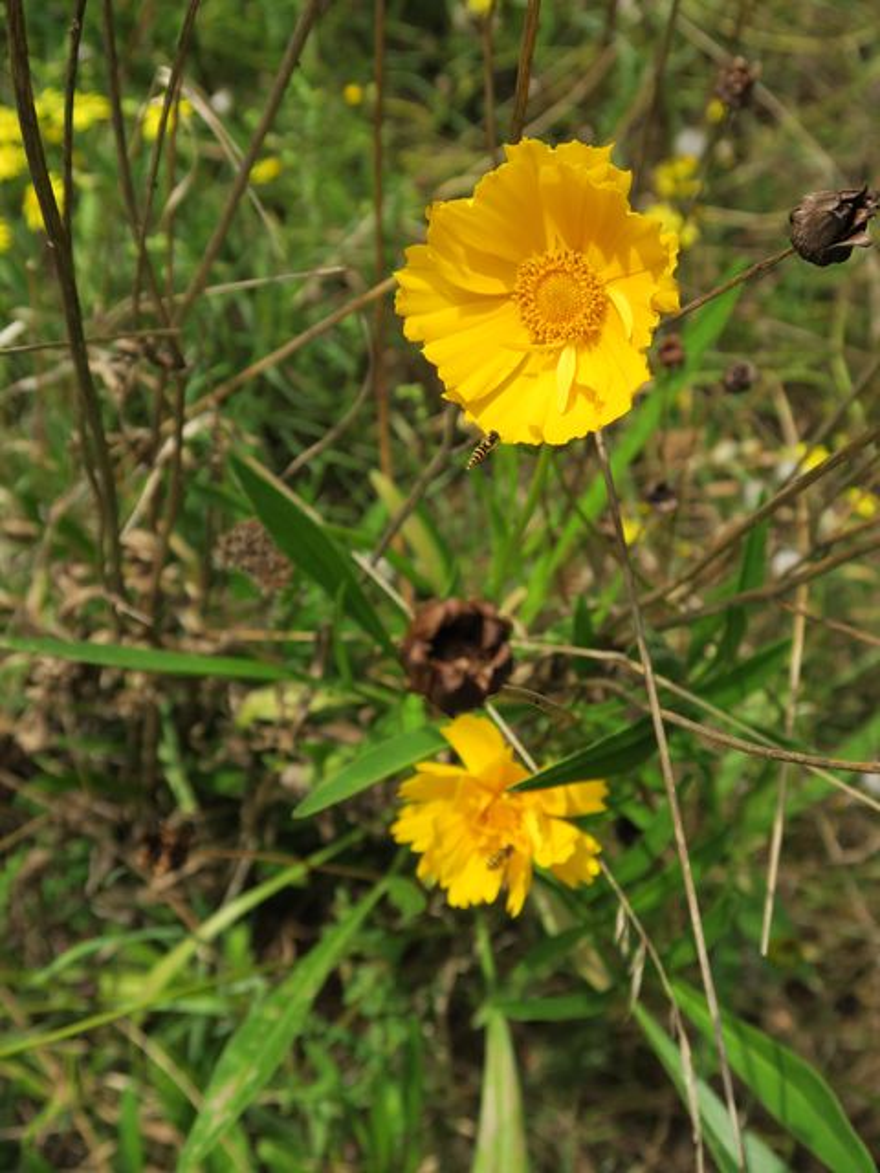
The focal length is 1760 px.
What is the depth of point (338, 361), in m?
0.439
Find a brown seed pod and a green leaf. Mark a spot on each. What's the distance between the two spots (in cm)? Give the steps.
Brown seed pod: at (457, 653), depth ≈ 28.0 cm
Green leaf: at (635, 440), depth ≈ 37.7 cm
Gap in the image plane ≈ 5.7 cm
Depth gap = 37.7 − 28.0 = 9.7 cm
Total distance = √(gap in the image plane² + depth gap²) = √(5.7² + 9.7²) = 11.3 cm
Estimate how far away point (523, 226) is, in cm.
28.4
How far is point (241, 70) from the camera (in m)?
0.494
